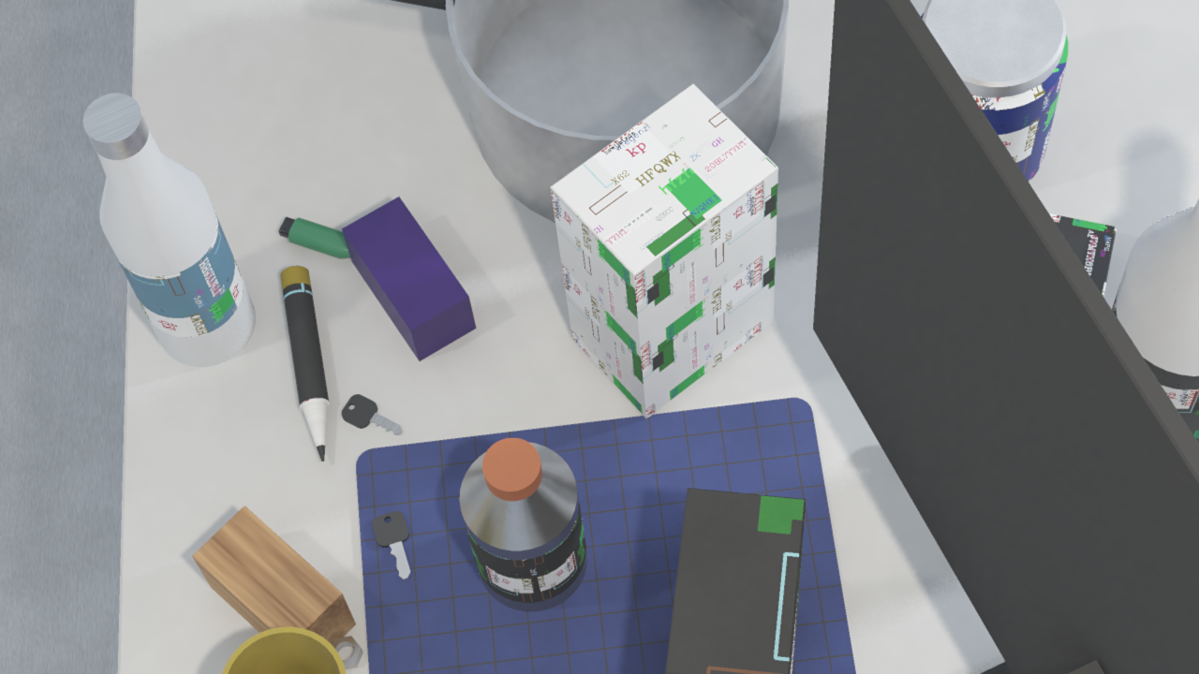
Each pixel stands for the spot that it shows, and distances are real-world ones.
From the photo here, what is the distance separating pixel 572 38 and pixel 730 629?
1.598ft

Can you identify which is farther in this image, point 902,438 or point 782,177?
point 782,177

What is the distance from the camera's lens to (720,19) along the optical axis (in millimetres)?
1439

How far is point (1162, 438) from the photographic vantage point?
777 millimetres

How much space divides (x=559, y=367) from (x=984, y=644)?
0.295 meters

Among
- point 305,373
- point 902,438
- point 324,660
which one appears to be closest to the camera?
point 902,438

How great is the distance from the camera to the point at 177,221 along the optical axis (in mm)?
1221

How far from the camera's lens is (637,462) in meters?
1.306

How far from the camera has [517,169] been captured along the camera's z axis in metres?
1.350

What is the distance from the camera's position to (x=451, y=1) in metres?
1.325

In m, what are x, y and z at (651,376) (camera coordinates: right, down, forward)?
(0.029, 0.022, 1.275)

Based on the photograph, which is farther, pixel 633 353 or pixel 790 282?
pixel 790 282

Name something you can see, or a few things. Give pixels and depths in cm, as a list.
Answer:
- block (409,278): 132.4 cm
- key (393,538): 129.0 cm

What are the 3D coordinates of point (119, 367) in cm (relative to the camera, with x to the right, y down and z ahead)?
(-46.5, 3.0, 219.8)

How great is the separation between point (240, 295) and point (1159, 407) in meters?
0.680

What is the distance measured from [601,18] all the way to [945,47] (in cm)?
26.1

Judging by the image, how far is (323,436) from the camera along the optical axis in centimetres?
131.5

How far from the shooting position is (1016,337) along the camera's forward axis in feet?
2.881
